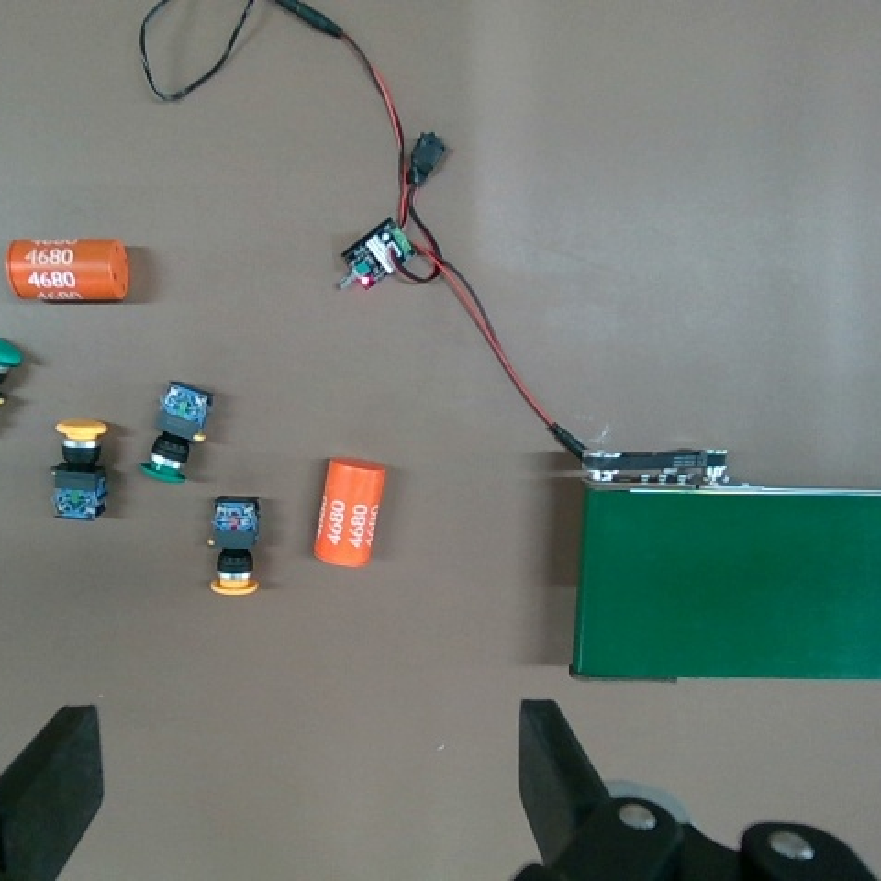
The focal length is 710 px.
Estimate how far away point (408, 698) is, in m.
0.630
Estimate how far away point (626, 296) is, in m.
0.580
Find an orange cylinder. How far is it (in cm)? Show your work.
Position in the image: (63, 270)
Edges: (6, 269), (127, 269)
Size in the image = 127 - 6 = 121 px
Real size: about 8.8 cm
Distance from the camera = focal length * real size / size in the image = 710 * 8.8 / 121 = 51.6 cm
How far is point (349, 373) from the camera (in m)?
0.589
